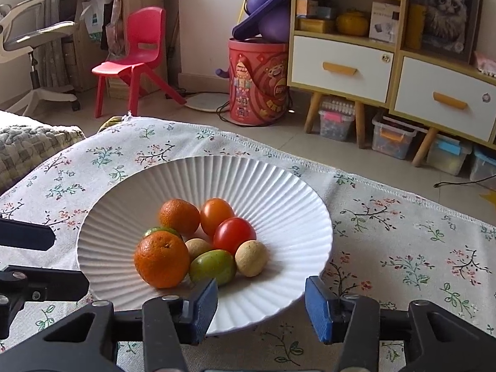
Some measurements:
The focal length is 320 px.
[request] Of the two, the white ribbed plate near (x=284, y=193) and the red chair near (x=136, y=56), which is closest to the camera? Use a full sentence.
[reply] Looking at the white ribbed plate near (x=284, y=193) and the red chair near (x=136, y=56), the camera sits closer to the white ribbed plate.
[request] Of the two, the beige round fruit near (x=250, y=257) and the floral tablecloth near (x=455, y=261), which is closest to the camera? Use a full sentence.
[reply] Looking at the beige round fruit near (x=250, y=257) and the floral tablecloth near (x=455, y=261), the camera sits closer to the beige round fruit.
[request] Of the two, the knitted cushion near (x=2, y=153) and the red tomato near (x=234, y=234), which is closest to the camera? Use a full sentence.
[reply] Looking at the knitted cushion near (x=2, y=153) and the red tomato near (x=234, y=234), the camera sits closer to the red tomato.
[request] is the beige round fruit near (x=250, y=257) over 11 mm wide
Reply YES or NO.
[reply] YES
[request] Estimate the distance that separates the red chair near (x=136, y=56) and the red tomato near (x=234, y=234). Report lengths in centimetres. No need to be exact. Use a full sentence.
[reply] Going straight from the red chair near (x=136, y=56) to the red tomato near (x=234, y=234) covers 142 cm.
